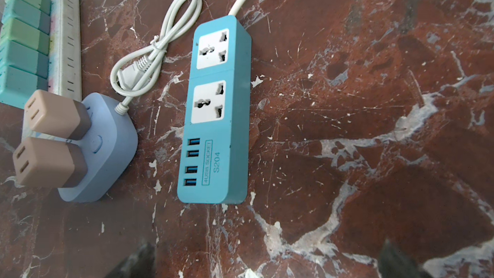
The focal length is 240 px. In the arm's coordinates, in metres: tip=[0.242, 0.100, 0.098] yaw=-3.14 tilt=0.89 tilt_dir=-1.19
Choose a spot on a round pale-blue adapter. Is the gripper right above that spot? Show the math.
Round pale-blue adapter: pixel (112, 159)
Spot straight below the gripper: (313, 233)
Offset right in the picture ~ -0.200 m
Offset up in the picture ~ 0.062 m
Picture right, in the arm's axes = (cos(yaw), sin(yaw)) = (cos(-3.14), sin(-3.14)) = (-1.000, -0.002)
Picture up, in the arm's axes = (-sin(yaw), cos(yaw)) = (0.002, -1.000)
Move = offset right * picture right + offset up * picture up = -0.200 * (-1.000, -0.002) + 0.062 * (0.002, -1.000) = (0.200, -0.062) m
Goal = tip + move = (0.242, 0.100) + (0.200, -0.062) = (0.442, 0.038) m
Distance to move = sqrt(0.200**2 + (-0.062)**2) = 0.209 m
Lined up (within 0.02 m)? 0.209 >= 0.02, so no
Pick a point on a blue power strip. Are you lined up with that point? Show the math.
Blue power strip: pixel (217, 126)
Spot straight below the gripper: (313, 233)
Offset right in the picture ~ -0.067 m
Offset up in the picture ~ 0.076 m
Picture right, in the arm's axes = (cos(yaw), sin(yaw)) = (cos(-3.14), sin(-3.14)) = (-1.000, -0.002)
Picture up, in the arm's axes = (-sin(yaw), cos(yaw)) = (0.002, -1.000)
Move = offset right * picture right + offset up * picture up = -0.067 * (-1.000, -0.002) + 0.076 * (0.002, -1.000) = (0.067, -0.076) m
Goal = tip + move = (0.242, 0.100) + (0.067, -0.076) = (0.309, 0.024) m
Distance to move = sqrt(0.067**2 + (-0.076)**2) = 0.101 m
Lined up (within 0.02 m)? 0.101 >= 0.02, so no
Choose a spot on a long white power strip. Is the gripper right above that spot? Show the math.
Long white power strip: pixel (65, 32)
Spot straight below the gripper: (313, 233)
Offset right in the picture ~ -0.362 m
Offset up in the picture ~ 0.261 m
Picture right, in the arm's axes = (cos(yaw), sin(yaw)) = (cos(-3.14), sin(-3.14)) = (-1.000, -0.002)
Picture up, in the arm's axes = (-sin(yaw), cos(yaw)) = (0.002, -1.000)
Move = offset right * picture right + offset up * picture up = -0.362 * (-1.000, -0.002) + 0.261 * (0.002, -1.000) = (0.363, -0.260) m
Goal = tip + move = (0.242, 0.100) + (0.363, -0.260) = (0.605, -0.160) m
Distance to move = sqrt(0.363**2 + (-0.260)**2) = 0.447 m
Lined up (within 0.02 m)? 0.447 >= 0.02, so no
